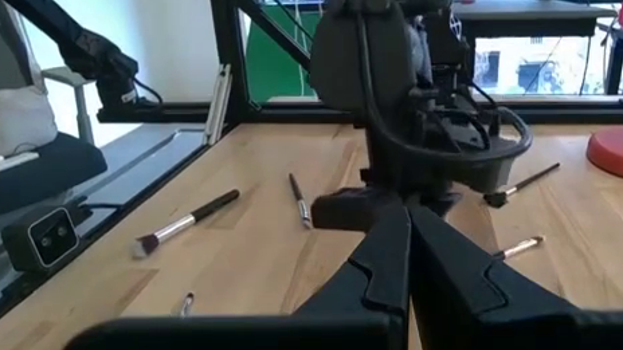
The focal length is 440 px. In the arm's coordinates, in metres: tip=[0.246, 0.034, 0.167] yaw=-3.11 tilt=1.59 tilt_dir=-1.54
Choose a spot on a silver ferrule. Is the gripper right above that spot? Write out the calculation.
Silver ferrule: pixel (168, 232)
Going straight down, the gripper lands: below the picture
Gap right in the picture ≈ -0.224 m
Gap up in the picture ≈ 0.287 m
Picture right, in the arm's axes = (cos(yaw), sin(yaw)) = (cos(-3.11), sin(-3.11)) = (-1.000, -0.032)
Picture up, in the arm's axes = (-sin(yaw), cos(yaw)) = (0.032, -1.000)
Move = gap right * picture right + gap up * picture up = -0.224 * (-1.000, -0.032) + 0.287 * (0.032, -1.000) = (0.233, -0.280) m
Target = tip + move = (0.246, 0.034) + (0.233, -0.280) = (0.479, -0.246) m
Distance to move = sqrt(0.233^2 + (-0.280)^2) = 0.364 m
Lined up (within 0.02 m)? 0.364 >= 0.02, so no
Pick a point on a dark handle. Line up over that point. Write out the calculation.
Dark handle: pixel (231, 196)
Going straight down, the gripper lands: below the picture
Gap right in the picture ≈ -0.183 m
Gap up in the picture ≈ 0.365 m
Picture right, in the arm's axes = (cos(yaw), sin(yaw)) = (cos(-3.11), sin(-3.11)) = (-1.000, -0.032)
Picture up, in the arm's axes = (-sin(yaw), cos(yaw)) = (0.032, -1.000)
Move = gap right * picture right + gap up * picture up = -0.183 * (-1.000, -0.032) + 0.365 * (0.032, -1.000) = (0.195, -0.359) m
Target = tip + move = (0.246, 0.034) + (0.195, -0.359) = (0.441, -0.325) m
Distance to move = sqrt(0.195^2 + (-0.359)^2) = 0.409 m
Lined up before moving (within 0.02 m)? 0.409 >= 0.02, so no
